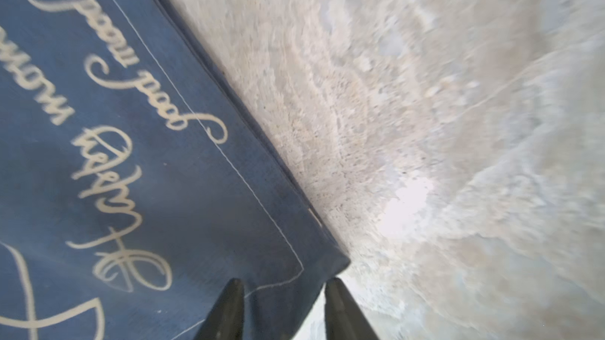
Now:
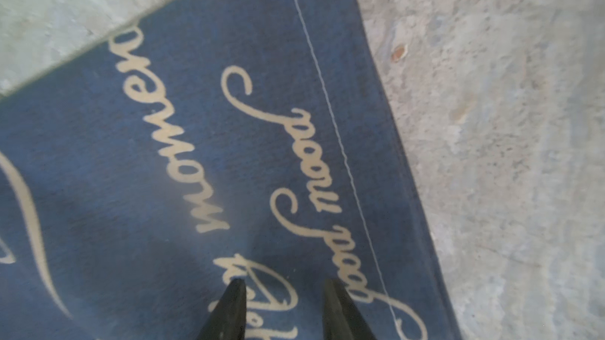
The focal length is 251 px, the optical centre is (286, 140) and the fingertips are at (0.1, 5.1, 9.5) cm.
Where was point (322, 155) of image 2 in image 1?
[111, 22]
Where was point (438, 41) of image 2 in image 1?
out of view
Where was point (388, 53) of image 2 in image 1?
out of view
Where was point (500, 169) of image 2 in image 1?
out of view
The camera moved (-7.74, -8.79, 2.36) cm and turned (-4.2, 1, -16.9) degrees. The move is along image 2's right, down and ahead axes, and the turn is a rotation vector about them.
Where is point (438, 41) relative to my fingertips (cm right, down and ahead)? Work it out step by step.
In image 1: out of view, so can't triangulate
Depth by eye ≈ 8.5 cm
Right of the camera ≈ 5.1 cm
Down from the camera ≈ -3.1 cm
From the fingertips = (right, down, depth) - fingertips = (5.1, -3.1, 8.5) - (0.1, 5.1, 9.5) = (5.0, -8.2, -1.0) cm
If I closed now, would that point be between the fingertips? no
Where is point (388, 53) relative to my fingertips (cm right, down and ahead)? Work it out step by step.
In image 1: out of view, so can't triangulate
Depth by eye ≈ 8.8 cm
Right of the camera ≈ 3.6 cm
Down from the camera ≈ -2.9 cm
From the fingertips = (right, down, depth) - fingertips = (3.6, -2.9, 8.8) - (0.1, 5.1, 9.5) = (3.5, -8.0, -0.7) cm
If I closed now, would that point be between the fingertips? no
